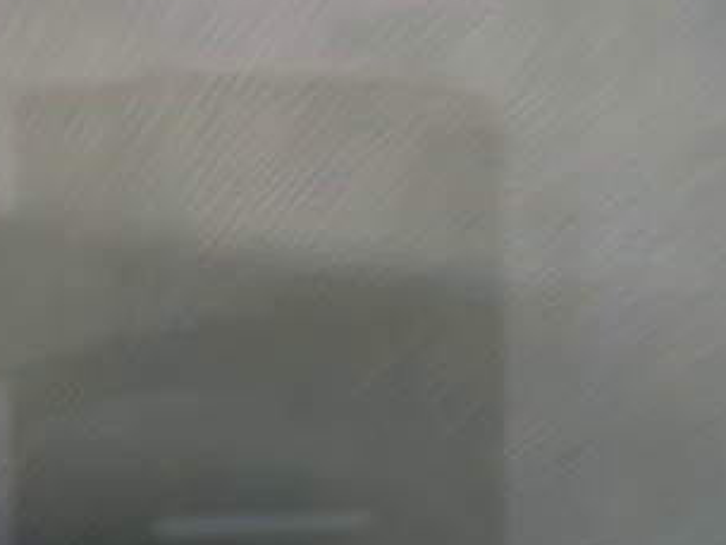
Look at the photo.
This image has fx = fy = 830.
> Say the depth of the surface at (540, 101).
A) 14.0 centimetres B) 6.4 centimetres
A) 14.0 centimetres
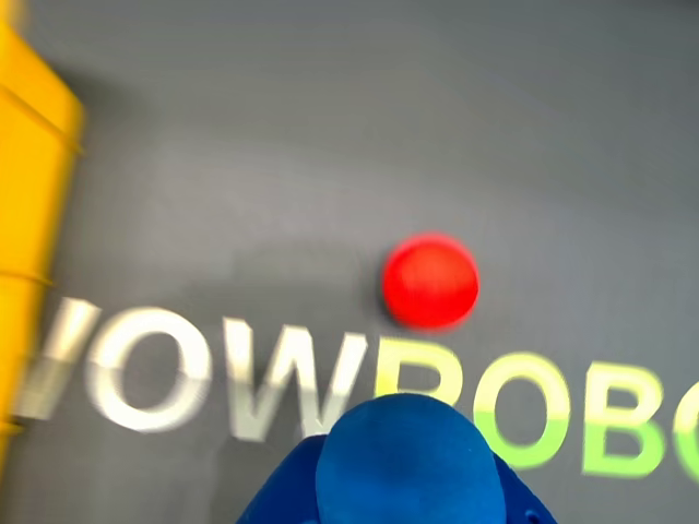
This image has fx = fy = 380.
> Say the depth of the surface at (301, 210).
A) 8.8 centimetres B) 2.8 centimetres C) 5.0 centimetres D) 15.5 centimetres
D) 15.5 centimetres
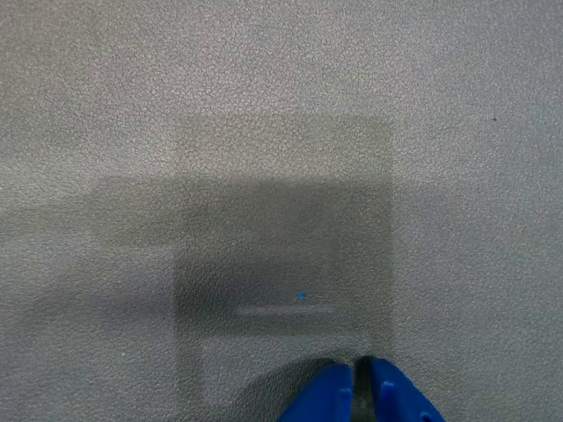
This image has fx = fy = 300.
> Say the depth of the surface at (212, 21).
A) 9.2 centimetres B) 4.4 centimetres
B) 4.4 centimetres
